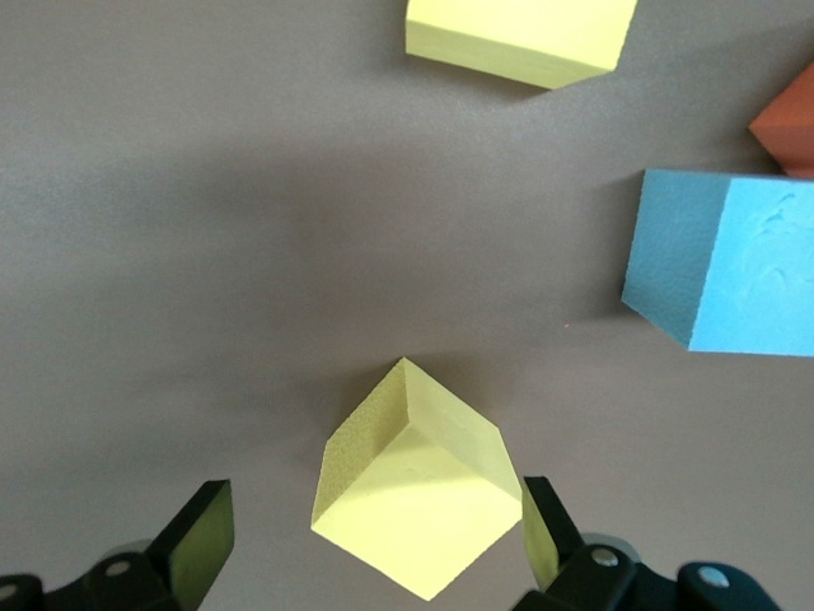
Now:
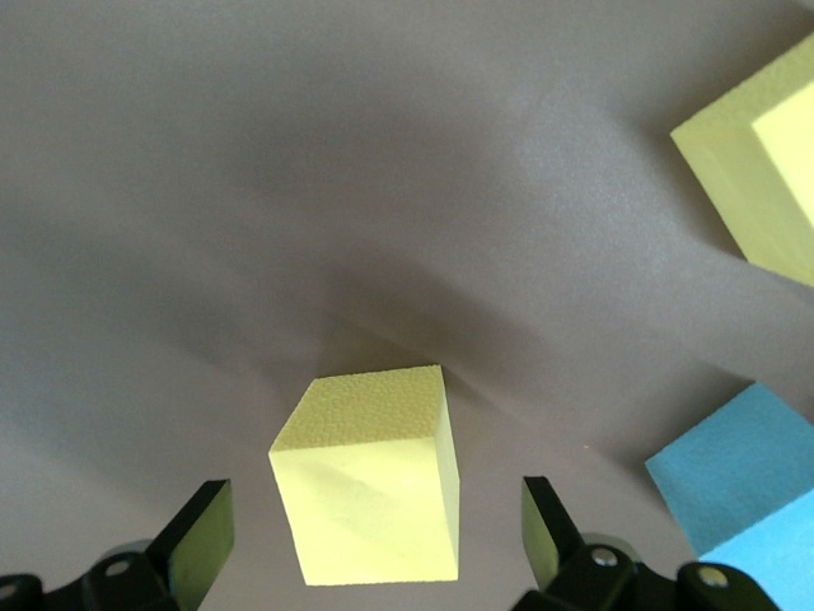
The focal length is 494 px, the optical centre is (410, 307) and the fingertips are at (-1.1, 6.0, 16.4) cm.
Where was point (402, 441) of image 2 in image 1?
[391, 443]
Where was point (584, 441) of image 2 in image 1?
[561, 322]
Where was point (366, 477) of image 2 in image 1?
[393, 489]
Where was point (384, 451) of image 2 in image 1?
[385, 459]
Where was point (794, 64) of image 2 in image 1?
out of view
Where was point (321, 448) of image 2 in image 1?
[342, 495]
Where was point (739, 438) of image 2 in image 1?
[660, 226]
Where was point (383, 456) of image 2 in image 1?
[390, 464]
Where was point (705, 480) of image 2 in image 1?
[660, 280]
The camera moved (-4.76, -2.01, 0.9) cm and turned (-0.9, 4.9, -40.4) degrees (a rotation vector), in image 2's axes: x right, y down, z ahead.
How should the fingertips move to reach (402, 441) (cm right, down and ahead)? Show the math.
In image 1: (391, 443)
Lens distortion: small
Without the rotation = (391, 443) rotated by (0.9, -4.9, 40.4) degrees = (270, 378)
Parallax in x = 270 - 402 = -132 px
Pixels from centre = 270 - 410 = -140 px
Depth = (focal length × move right - pixels from centre × move ahead) / parallax = (494 × (-4.76) - (-140) × 0.9) / (-132) = (-2351.44 - (-126)) / (-132) = -2225.44 / (-132) = 16.9 cm
Right of the camera = (x - centre x) × depth / focal length = (402 - 410) × 16.9 / 494 = -0.3 cm
Down from the camera = (y - centre y) × depth / focal length = (441 - 307) × 16.9 / 494 = 4.6 cm
Offset = (right, down, depth) - fingertips = (-0.3, 4.6, 16.9) - (-1.1, 6.0, 16.4) = (0.8, -1.4, 0.5) cm
Between the fingers? maybe
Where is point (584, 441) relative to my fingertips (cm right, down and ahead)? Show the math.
In image 1: (561, 322)
Lens distortion: small
Without the rotation = (561, 322) rotated by (0.9, -4.9, 40.4) degrees = (477, 393)
Parallax in x = 477 - 584 = -107 px
Pixels from centre = 477 - 410 = 67 px
Depth = (focal length × move right - pixels from centre × move ahead) / parallax = (494 × (-4.76) - 67 × 0.9) / (-107) = (-2351.44 - 60.3) / (-107) = -2411.74 / (-107) = 22.5 cm
Right of the camera = (x - centre x) × depth / focal length = (584 - 410) × 22.5 / 494 = 7.9 cm
Down from the camera = (y - centre y) × depth / focal length = (441 - 307) × 22.5 / 494 = 6.1 cm
Offset = (right, down, depth) - fingertips = (7.9, 6.1, 22.5) - (-1.1, 6.0, 16.4) = (9.0, 0.1, 6.1) cm
Between the fingers? no
